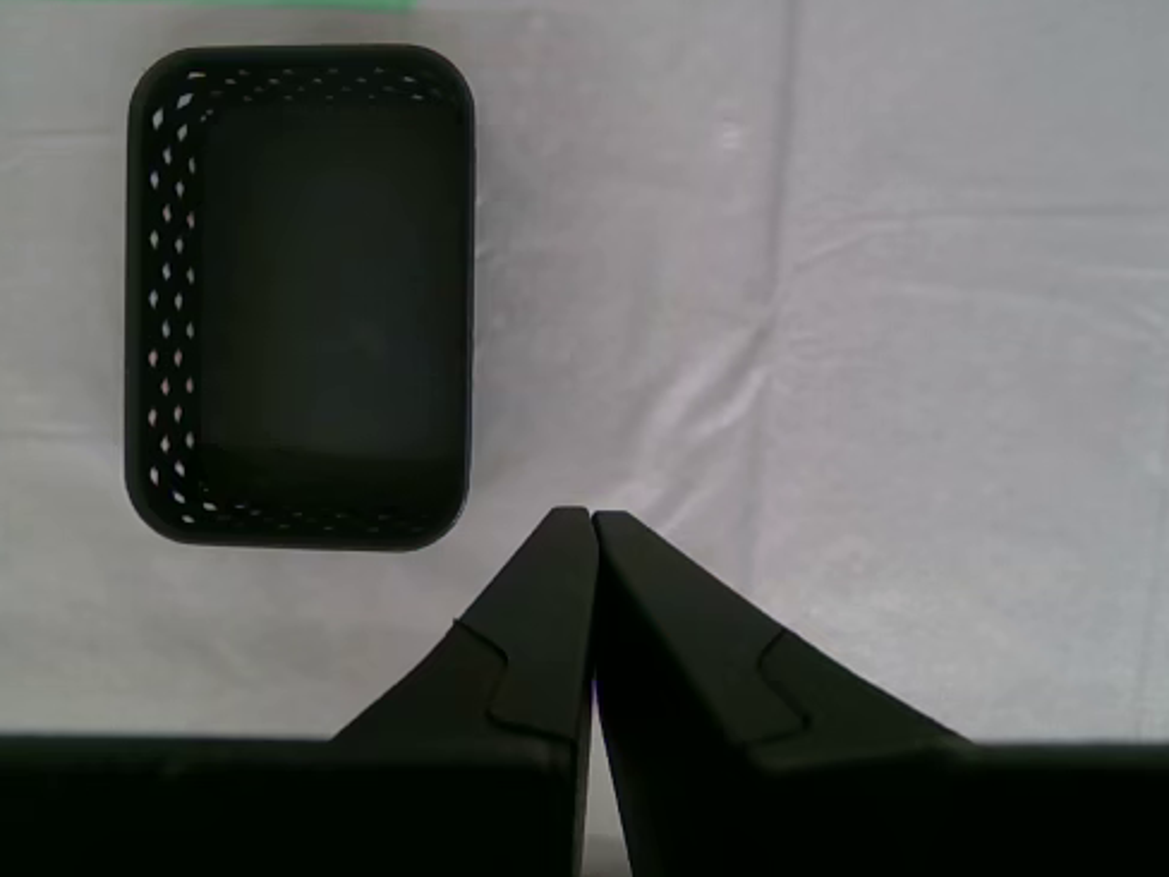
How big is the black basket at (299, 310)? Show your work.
Actual span ≈ 19.7 cm
Opposite edges: (297, 544), (302, 48)
Span in the image = sqrt((302 - 297)^2 + (544 - 48)^2) = 496 px
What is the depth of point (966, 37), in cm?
39.1
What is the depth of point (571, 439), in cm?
41.4
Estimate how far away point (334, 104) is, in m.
0.412
